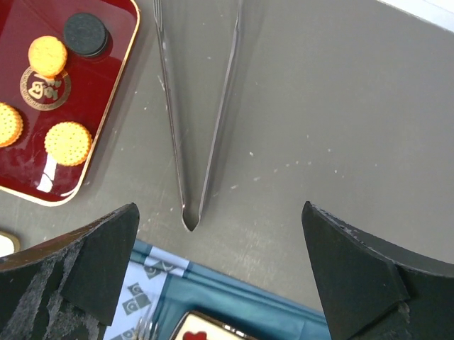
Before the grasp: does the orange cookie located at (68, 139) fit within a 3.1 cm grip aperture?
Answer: no
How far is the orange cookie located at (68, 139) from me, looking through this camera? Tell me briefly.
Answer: Roughly 29.6 cm.
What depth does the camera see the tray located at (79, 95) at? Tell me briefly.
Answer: Somewhere near 30.8 cm.
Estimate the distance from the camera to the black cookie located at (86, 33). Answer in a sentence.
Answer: It's 29.6 cm away.
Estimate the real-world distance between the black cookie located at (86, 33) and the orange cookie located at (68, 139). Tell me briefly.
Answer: About 11.6 cm.
